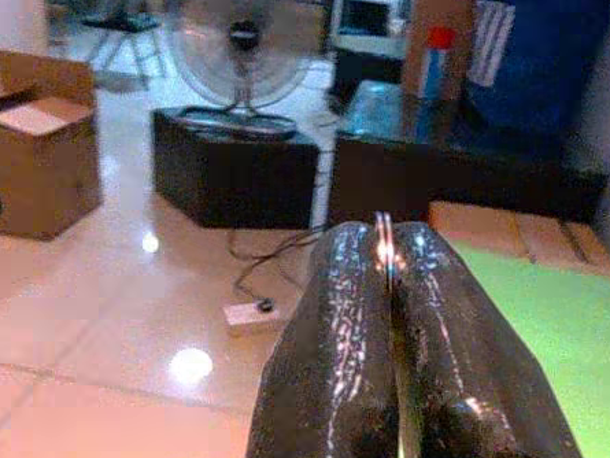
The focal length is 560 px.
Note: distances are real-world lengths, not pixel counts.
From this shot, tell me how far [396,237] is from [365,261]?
0.44 inches

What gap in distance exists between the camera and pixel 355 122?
1051 millimetres

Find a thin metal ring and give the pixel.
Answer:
(384, 242)

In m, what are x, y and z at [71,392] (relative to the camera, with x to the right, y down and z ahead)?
(-0.424, 0.298, 1.036)

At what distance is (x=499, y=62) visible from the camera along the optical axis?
1.10 metres

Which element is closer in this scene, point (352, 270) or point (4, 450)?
point (352, 270)

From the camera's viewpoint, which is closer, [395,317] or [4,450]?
[395,317]

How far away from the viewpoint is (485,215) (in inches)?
37.80

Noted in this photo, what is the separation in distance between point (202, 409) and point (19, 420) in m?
0.31

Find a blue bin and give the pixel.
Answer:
[533,54]

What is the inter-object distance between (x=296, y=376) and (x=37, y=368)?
3.802 feet

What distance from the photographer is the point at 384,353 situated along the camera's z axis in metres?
0.07

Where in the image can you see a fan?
(235,45)

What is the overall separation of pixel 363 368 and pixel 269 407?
11 millimetres

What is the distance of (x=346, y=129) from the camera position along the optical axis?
1.01m

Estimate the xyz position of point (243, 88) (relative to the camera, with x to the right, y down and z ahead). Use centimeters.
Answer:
(-17.8, -40.6, 157.9)

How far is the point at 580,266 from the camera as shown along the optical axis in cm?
83.7

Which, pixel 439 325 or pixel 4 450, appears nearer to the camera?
pixel 439 325

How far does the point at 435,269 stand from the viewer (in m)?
0.08

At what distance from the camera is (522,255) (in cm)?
84.8
